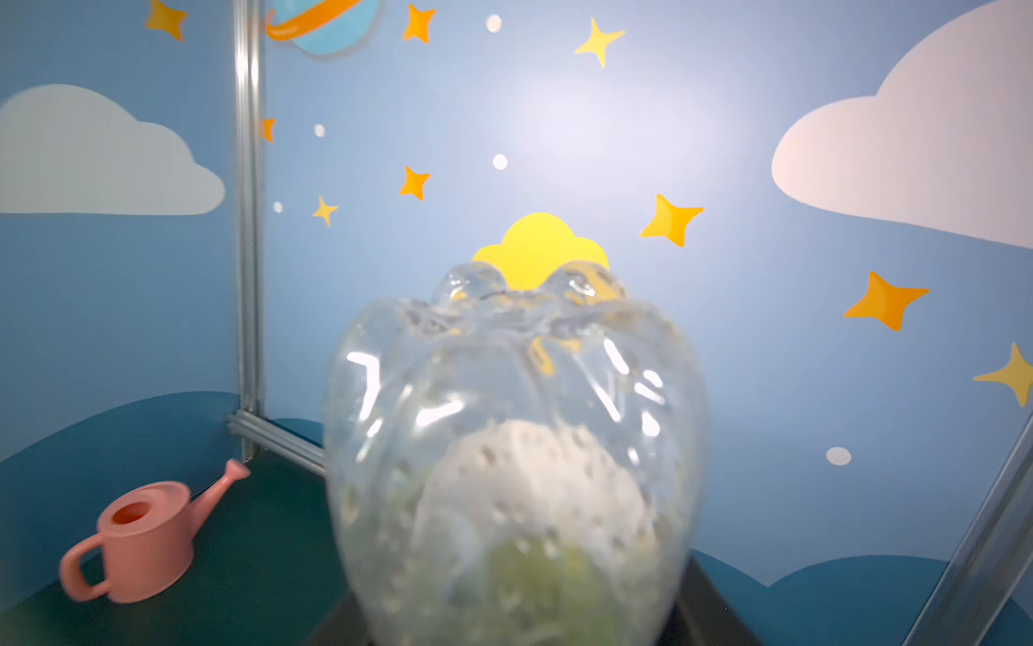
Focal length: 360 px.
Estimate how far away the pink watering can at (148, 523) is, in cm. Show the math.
True span ≈ 13.6 cm
Edge pixels: (119, 498), (191, 561)
Apparent span = √((191 − 119)² + (561 − 498)²) = 96 px
Depth = focal length × true span ÷ apparent span = 360 × 13.6 ÷ 96 = 51.0 cm
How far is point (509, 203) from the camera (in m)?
0.537
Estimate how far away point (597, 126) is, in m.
0.477
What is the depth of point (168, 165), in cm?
57.4
